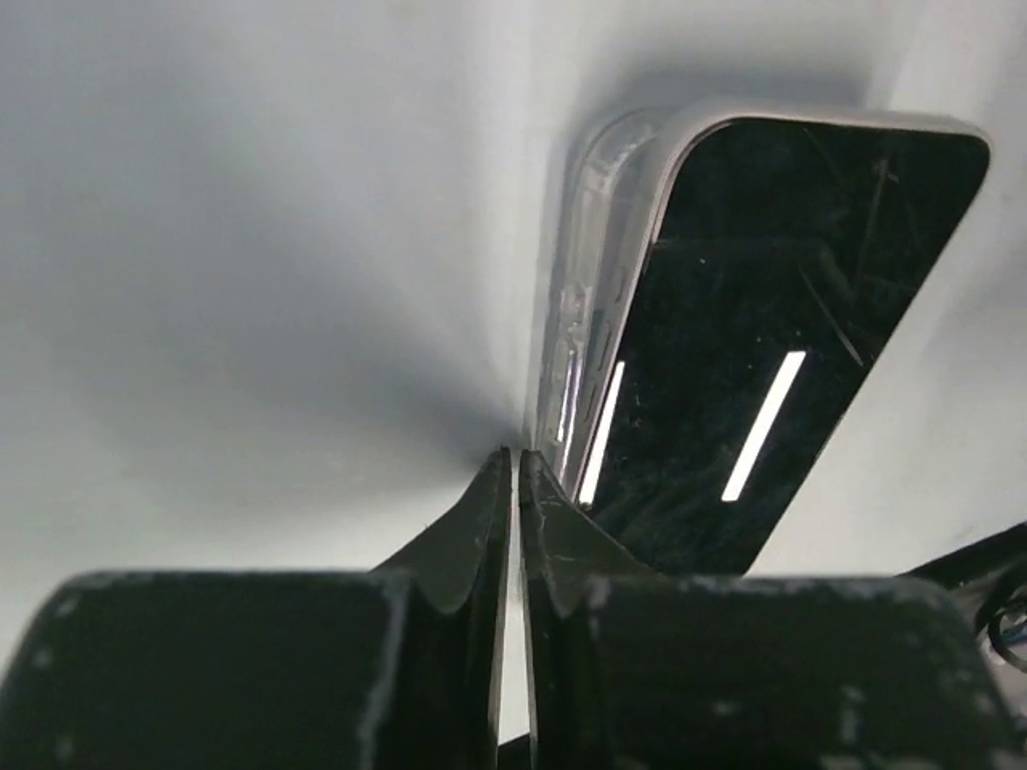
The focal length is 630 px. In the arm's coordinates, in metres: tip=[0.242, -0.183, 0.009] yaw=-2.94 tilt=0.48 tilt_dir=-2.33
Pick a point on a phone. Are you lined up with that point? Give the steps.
Phone: pixel (787, 233)
Going straight down, the gripper lands at: (506, 457)
Gap right in the image ≈ 0.054 m
Gap up in the image ≈ 0.054 m
Image right, in the arm's axes = (cos(yaw), sin(yaw)) = (cos(-2.94), sin(-2.94)) = (-0.980, -0.200)
Image up, in the arm's axes = (-sin(yaw), cos(yaw)) = (0.200, -0.980)
Move = gap right × image right + gap up × image up = 0.054 × (-0.980, -0.200) + 0.054 × (0.200, -0.980) = (-0.042, -0.064) m
Target = tip + move = (0.242, -0.183) + (-0.042, -0.064) = (0.200, -0.247) m
Length of the move = √((-0.042)² + (-0.064)²) = 0.077 m
Lined up (within 0.02 m)? 0.077 ≥ 0.02, so no
